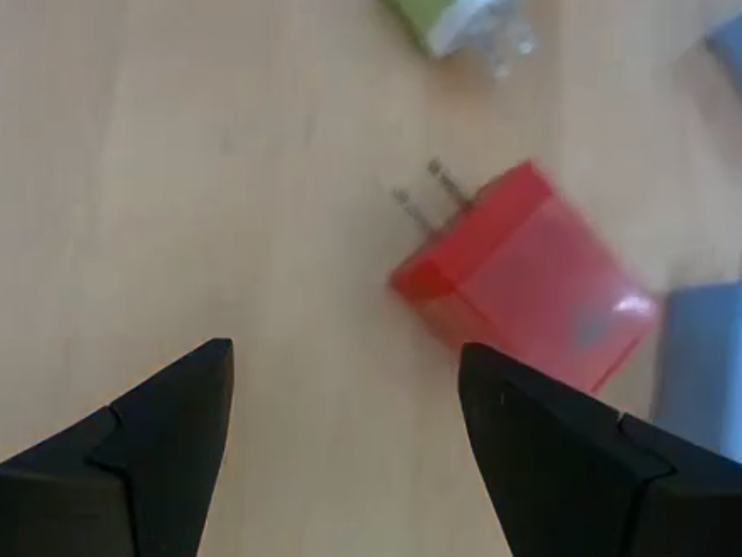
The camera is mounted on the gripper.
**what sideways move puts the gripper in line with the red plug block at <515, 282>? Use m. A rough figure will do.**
About 0.05 m right, I think.

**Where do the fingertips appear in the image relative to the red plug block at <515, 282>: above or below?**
The fingertips appear below the red plug block at <515, 282> in the image.

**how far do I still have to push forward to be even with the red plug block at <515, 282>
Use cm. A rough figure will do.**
3 cm.

